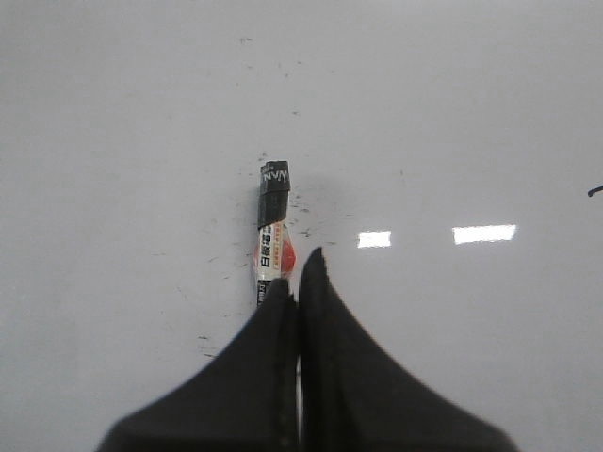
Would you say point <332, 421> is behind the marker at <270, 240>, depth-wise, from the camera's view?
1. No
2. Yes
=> 1.
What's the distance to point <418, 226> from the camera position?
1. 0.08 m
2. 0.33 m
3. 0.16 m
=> 2.
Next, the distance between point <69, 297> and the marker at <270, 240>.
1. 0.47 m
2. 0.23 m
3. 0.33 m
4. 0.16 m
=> 4.
